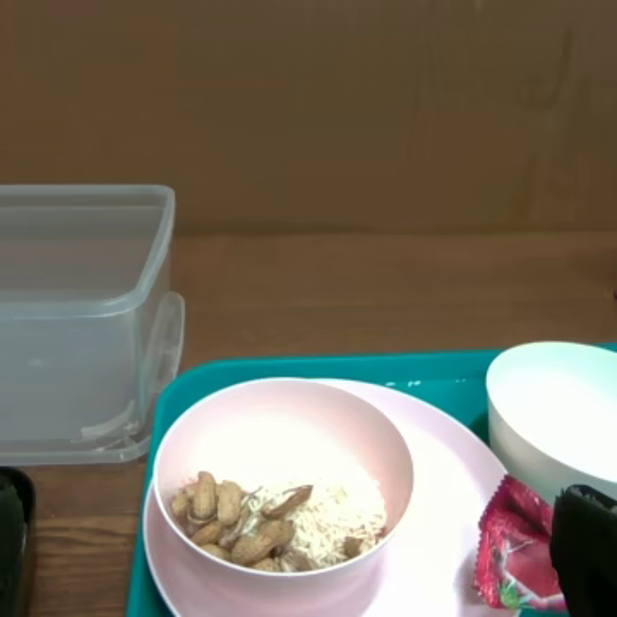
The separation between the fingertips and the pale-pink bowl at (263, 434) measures 22.9 cm.
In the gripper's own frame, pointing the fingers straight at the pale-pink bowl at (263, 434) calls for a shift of 1.5 cm to the left and 13.3 cm down.
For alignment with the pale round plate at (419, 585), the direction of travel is right.
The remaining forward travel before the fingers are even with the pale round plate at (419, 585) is 10.2 cm.
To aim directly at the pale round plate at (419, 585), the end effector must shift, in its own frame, down.
